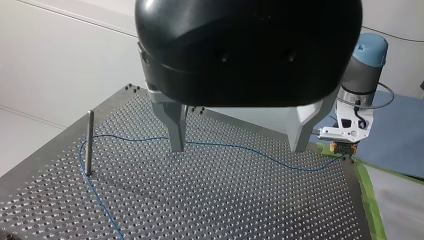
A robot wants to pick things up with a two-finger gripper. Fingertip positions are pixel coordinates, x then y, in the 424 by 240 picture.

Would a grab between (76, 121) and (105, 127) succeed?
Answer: Yes

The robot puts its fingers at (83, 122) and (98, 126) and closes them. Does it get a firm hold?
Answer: Yes

